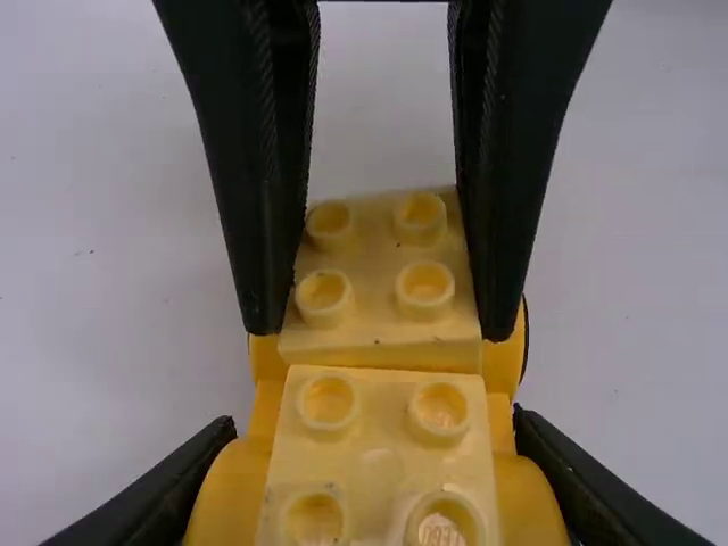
Operator: Give the depth of the surface at (701, 354) relative to the camera. Give it in metres. Number only.
Robot: 0.122
Operator: Estimate the camera's range to the surface at (206, 391). Give it in metres. Number only.
Robot: 0.112
Operator: For this image, determine the depth of the surface at (589, 370). Give it in metres. Number only.
Robot: 0.118
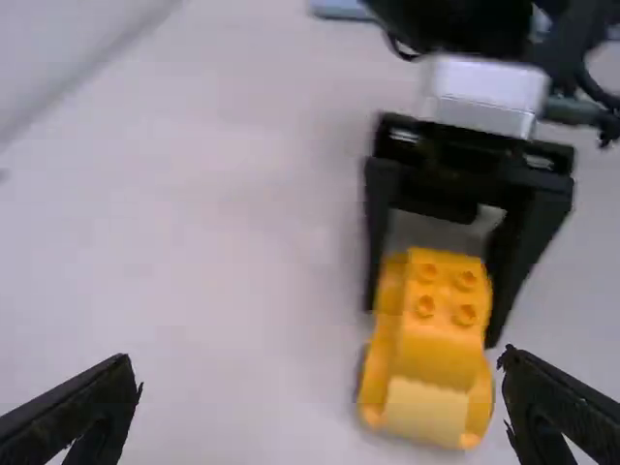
Operator: Give the depth of the surface at (22, 284) relative to the camera. Give it in metres. Number only.
Robot: 0.253
Operator: Estimate the camera's range to the surface at (418, 145). Give it in metres. Number only.
Robot: 0.206
Operator: For this image, determine the depth of the surface at (28, 73). Give it in metres. Number only.
Robot: 0.365
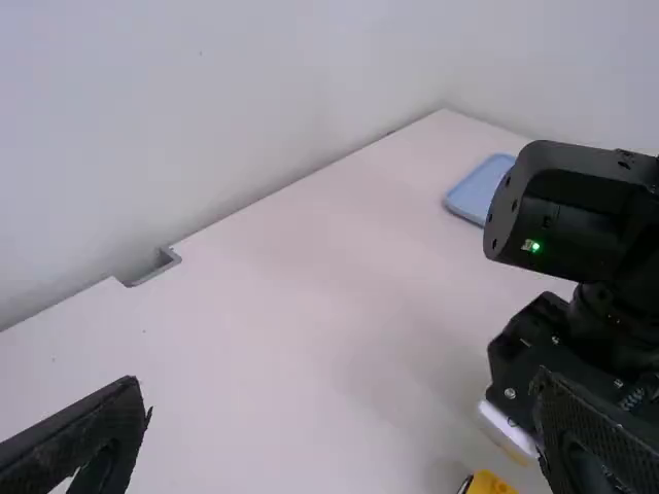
Operator: Give the depth of the surface at (623, 462) relative to the camera. Give it in metres. Number only.
Robot: 0.067
Operator: Estimate the camera's range to the surface at (164, 408). Give it in metres. Number only.
Robot: 0.321
Operator: For this image, determine the depth of the surface at (249, 448). Give it in metres. Number only.
Robot: 0.306
